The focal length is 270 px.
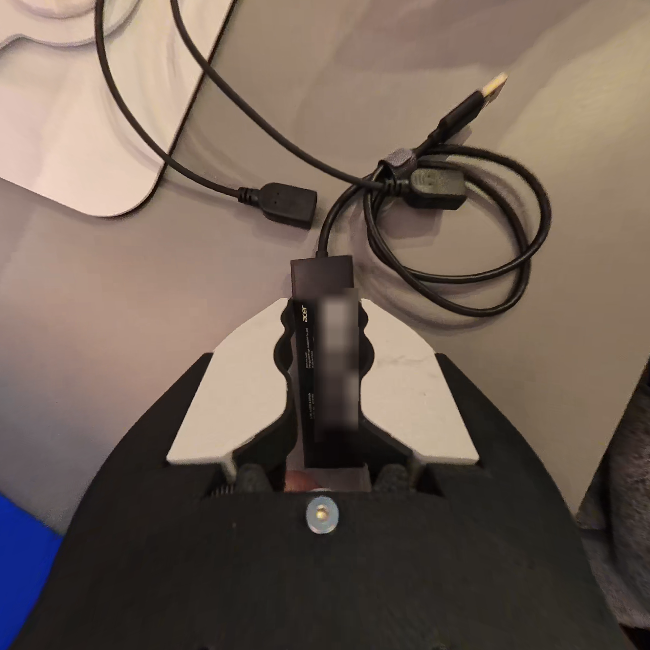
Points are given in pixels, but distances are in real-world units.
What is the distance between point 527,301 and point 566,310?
22mm

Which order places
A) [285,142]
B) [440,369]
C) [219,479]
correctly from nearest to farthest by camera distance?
[219,479] < [440,369] < [285,142]

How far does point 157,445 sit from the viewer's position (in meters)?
0.064

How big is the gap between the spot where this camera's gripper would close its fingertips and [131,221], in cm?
11.5

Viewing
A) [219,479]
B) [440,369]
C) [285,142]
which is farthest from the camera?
[285,142]

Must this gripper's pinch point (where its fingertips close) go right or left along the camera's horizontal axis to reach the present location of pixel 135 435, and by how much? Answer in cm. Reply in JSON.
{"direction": "left", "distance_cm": 4.6}

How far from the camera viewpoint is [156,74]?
0.472 ft

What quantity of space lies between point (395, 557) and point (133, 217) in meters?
0.183

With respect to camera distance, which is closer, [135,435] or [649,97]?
[135,435]

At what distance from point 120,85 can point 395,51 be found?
148mm

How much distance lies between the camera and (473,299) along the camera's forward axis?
0.151 meters

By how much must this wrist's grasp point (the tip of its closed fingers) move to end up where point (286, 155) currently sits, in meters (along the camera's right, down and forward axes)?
(-0.021, -0.082, 0.006)

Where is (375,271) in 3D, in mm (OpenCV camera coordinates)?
(28, -30, 150)

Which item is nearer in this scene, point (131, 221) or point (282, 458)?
point (282, 458)

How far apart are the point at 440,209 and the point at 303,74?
0.104 metres

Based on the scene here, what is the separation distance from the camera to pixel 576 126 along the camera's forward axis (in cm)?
15.0

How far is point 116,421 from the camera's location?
5.86 inches

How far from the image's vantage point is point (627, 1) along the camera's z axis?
149mm

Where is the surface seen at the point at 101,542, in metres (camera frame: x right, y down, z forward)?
(-0.040, 0.039, 0.049)

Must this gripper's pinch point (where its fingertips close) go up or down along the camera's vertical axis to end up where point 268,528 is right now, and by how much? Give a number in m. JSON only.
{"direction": "down", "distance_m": 0.045}

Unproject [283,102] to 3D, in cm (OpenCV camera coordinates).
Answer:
(-2.3, -12.1, 14.8)

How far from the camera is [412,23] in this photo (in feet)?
0.486

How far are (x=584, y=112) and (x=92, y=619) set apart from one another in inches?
10.27

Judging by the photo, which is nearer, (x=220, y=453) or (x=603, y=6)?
(x=220, y=453)

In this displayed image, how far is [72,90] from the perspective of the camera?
0.470 feet

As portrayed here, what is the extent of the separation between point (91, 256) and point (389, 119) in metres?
0.179

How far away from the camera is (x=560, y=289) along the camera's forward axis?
0.151 m
